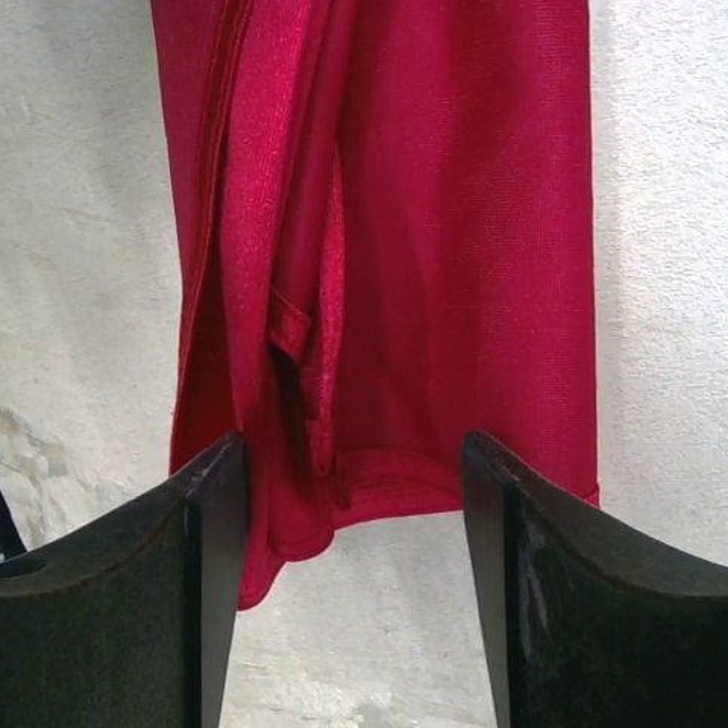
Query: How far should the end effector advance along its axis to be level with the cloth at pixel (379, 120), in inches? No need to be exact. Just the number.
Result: 2
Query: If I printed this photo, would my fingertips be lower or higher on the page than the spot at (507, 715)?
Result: Higher.
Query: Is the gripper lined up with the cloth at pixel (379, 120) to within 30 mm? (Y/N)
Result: N.
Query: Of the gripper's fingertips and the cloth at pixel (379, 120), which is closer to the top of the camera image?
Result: The cloth at pixel (379, 120).
